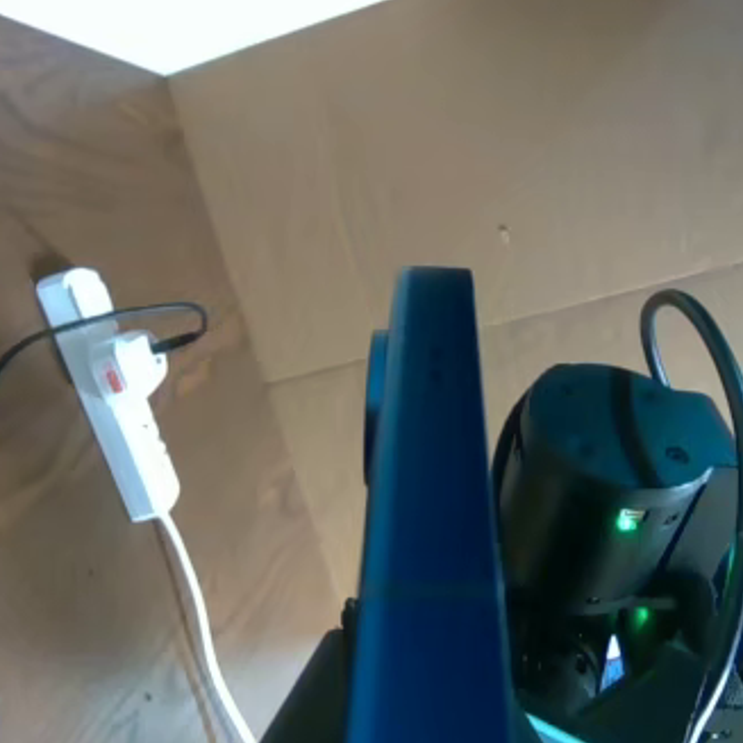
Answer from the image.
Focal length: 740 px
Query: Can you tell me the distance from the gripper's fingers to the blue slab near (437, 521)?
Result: ~24mm
